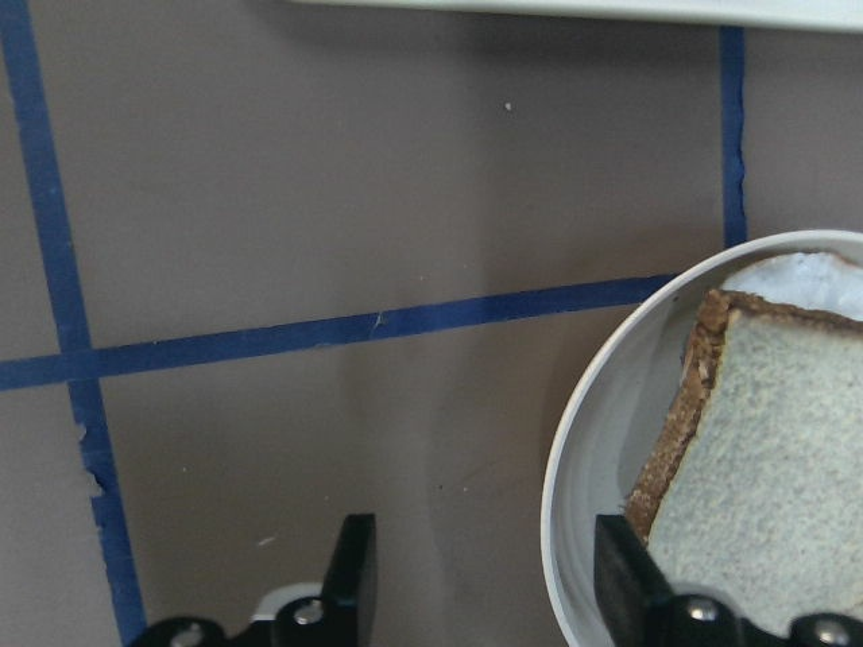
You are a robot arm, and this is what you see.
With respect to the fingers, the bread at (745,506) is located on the right.
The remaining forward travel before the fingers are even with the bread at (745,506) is 5.2 centimetres.
